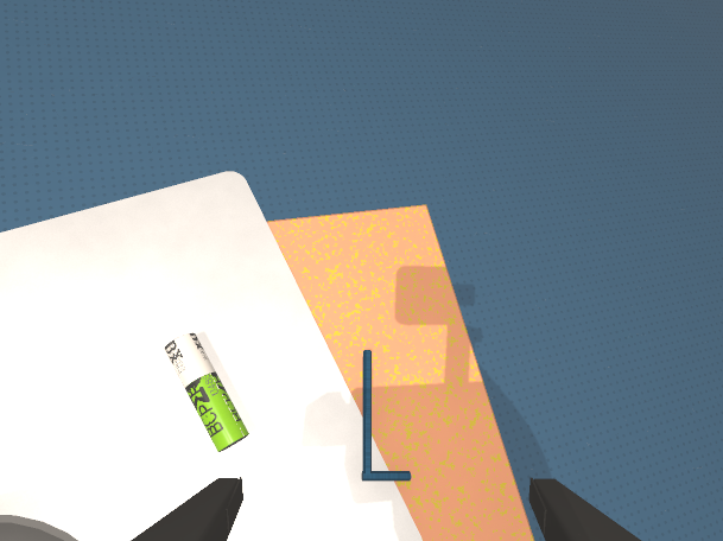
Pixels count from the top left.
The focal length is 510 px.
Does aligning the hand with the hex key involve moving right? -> no
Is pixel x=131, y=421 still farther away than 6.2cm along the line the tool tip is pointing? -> yes
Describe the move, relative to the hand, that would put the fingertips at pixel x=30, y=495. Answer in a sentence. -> 17.5cm left, 6.5cm down and 8.1cm forward to get there.
